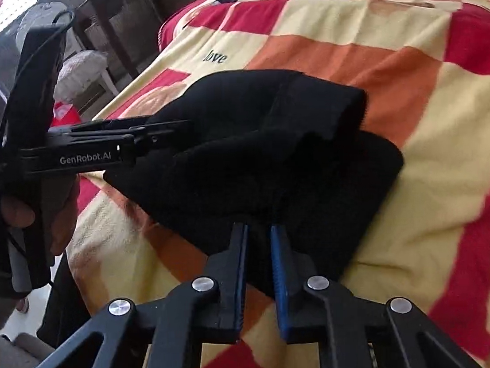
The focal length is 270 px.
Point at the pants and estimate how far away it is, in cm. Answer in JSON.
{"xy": [260, 158], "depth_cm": 15.7}
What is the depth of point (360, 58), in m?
0.27
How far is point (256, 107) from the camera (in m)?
0.19
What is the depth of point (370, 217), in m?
0.15
